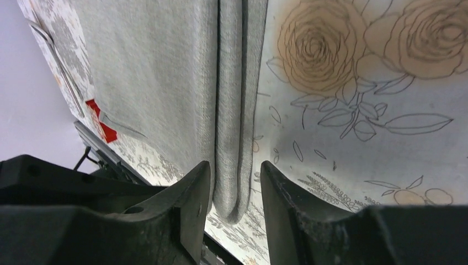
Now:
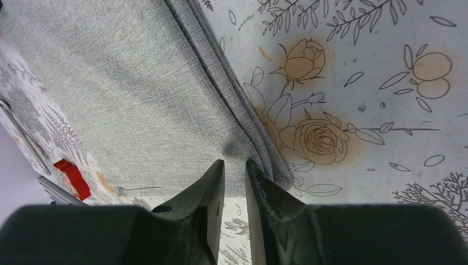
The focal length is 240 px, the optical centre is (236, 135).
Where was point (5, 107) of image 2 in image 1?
[49, 41]
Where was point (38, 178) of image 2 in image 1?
[75, 122]
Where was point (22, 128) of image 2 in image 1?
[62, 66]
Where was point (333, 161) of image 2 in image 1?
[451, 72]
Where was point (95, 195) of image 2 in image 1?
[121, 139]
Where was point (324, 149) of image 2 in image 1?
[441, 51]
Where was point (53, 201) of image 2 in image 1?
[86, 147]
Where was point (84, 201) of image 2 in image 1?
[109, 145]
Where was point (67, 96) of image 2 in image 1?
[101, 15]
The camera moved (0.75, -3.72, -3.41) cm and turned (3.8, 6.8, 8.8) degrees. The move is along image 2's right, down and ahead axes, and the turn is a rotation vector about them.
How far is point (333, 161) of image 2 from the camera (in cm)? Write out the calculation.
Same point in image 1: (451, 72)
Lens distortion: small
Corrected for the turn = (451, 72) rotated by (-3.8, -6.8, -8.8) degrees = (392, 67)
Parallax in y = 67 - 161 = -94 px
Pixels from centre = 67 - 135 = -68 px
Depth = (focal length * move down - pixels from centre * move ahead) / parallax = (240 * (-3.72) - (-68) * (-3.41)) / (-94) = (-892.8 - 231.88) / (-94) = -1124.68 / (-94) = 12.0 cm
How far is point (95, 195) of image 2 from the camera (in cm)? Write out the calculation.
Same point in image 1: (121, 139)
Lens distortion: small
Corrected for the turn = (121, 139) rotated by (-3.8, -6.8, -8.8) degrees = (86, 177)
Parallax in y = 177 - 195 = -18 px
Pixels from centre = 177 - 135 = 42 px
Depth = (focal length * move down - pixels from centre * move ahead) / parallax = (240 * (-3.72) - 42 * (-3.41)) / (-18) = (-892.8 - (-143.22)) / (-18) = -749.58 / (-18) = 41.6 cm
